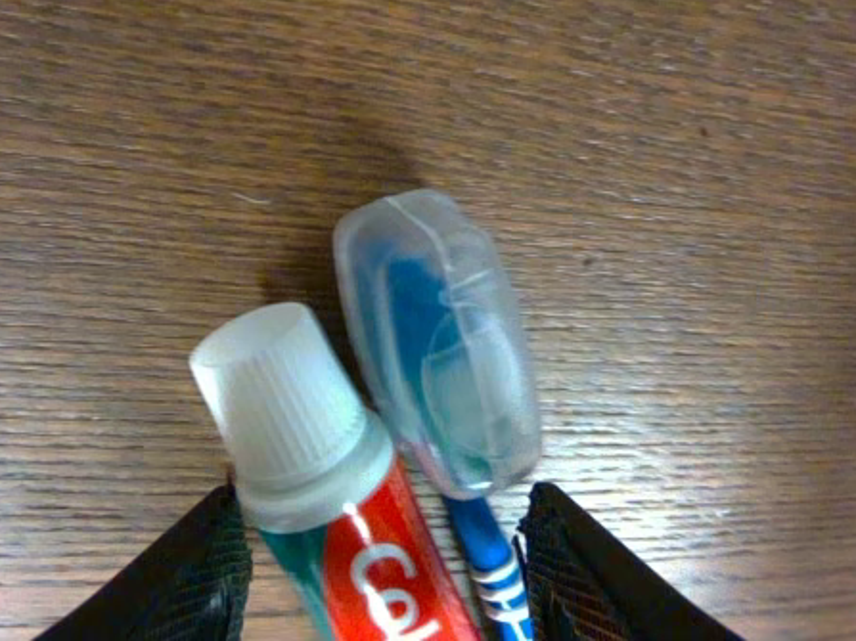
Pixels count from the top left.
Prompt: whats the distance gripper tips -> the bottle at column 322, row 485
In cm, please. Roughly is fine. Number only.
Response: 2

